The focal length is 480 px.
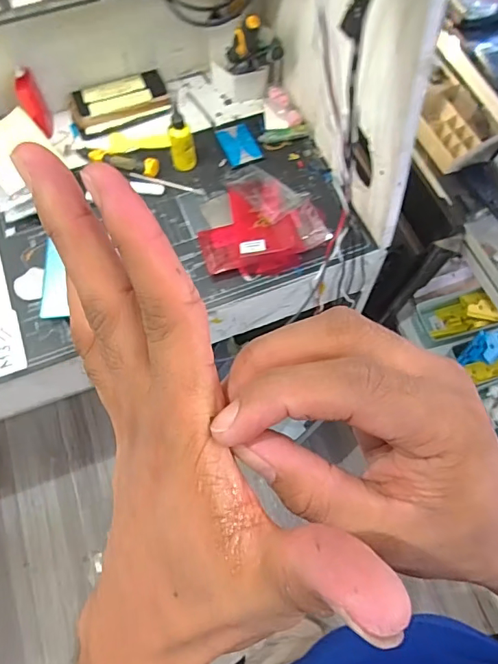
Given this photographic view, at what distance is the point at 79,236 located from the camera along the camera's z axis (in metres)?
0.154

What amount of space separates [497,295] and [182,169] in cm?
60.9

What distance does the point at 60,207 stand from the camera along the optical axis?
0.496 ft

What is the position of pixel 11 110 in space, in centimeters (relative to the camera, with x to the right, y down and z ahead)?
(-39.2, -36.6, 79.4)

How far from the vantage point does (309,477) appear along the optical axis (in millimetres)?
161

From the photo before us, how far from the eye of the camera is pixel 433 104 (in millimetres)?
977

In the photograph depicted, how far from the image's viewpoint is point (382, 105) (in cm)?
59.1

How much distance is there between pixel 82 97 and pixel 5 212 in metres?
0.248

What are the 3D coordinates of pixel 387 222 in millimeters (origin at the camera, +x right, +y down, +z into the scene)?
(197, -155, 685)

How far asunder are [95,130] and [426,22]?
54.5 centimetres

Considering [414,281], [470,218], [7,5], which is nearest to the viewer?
[7,5]

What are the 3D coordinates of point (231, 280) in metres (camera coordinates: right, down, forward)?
(-0.026, -0.077, 0.713)

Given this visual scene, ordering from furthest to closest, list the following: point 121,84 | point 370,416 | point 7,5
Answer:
point 121,84 > point 7,5 > point 370,416

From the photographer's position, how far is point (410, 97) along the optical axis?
1.742 feet

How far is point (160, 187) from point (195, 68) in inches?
11.01

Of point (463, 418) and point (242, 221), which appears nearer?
point (463, 418)

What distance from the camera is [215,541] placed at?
15.4 centimetres

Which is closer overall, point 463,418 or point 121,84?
point 463,418

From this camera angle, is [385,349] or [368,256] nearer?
[385,349]

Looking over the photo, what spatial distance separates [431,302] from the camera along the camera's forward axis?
1181mm

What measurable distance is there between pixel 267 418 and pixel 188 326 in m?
0.039

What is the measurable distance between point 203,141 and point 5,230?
35.1 centimetres

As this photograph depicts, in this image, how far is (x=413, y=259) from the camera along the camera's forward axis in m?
0.920
